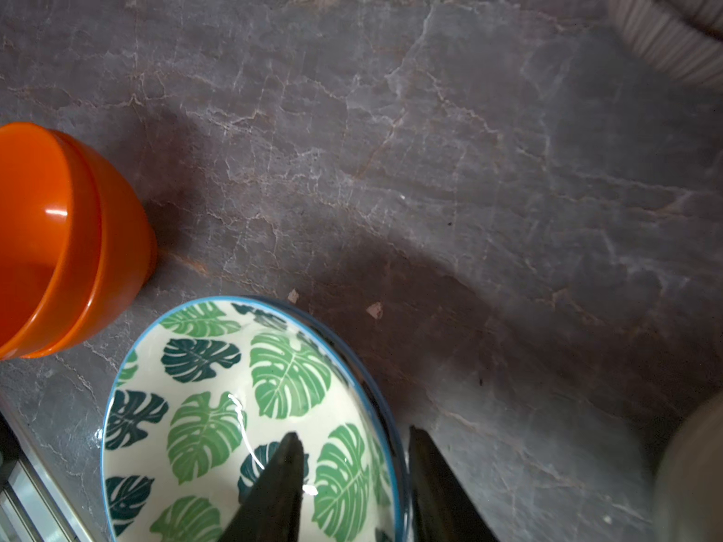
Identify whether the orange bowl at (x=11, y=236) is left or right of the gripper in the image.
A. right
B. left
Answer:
B
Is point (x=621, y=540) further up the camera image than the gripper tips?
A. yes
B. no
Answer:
B
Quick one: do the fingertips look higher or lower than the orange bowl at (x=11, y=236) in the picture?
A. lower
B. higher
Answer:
A
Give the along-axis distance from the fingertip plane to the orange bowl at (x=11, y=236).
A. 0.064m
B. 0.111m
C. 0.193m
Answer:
B
